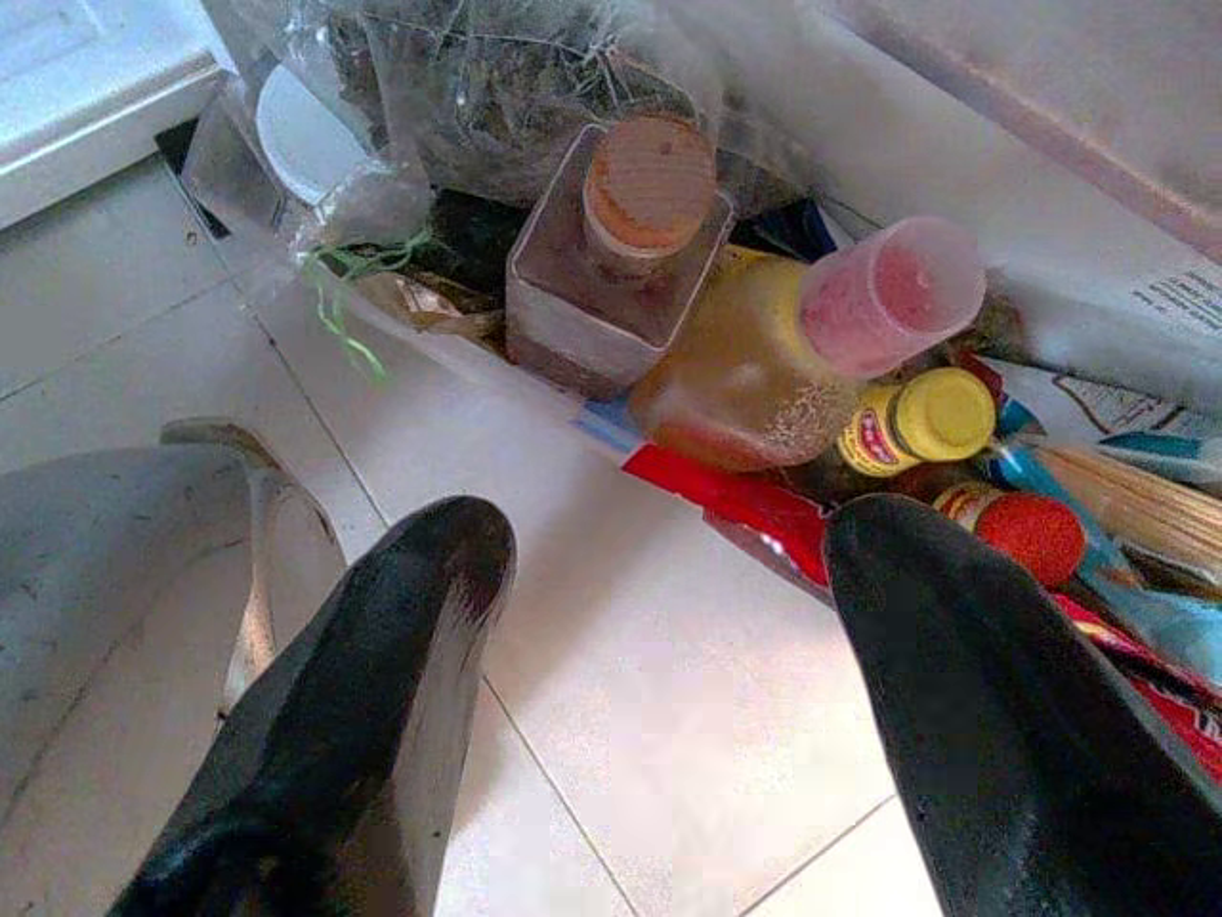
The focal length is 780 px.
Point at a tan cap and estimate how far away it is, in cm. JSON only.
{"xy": [652, 180], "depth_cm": 19.7}
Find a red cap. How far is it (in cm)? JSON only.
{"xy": [1033, 530], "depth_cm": 25.6}
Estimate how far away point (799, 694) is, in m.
0.564
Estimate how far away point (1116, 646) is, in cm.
26.2
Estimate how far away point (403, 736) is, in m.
0.061
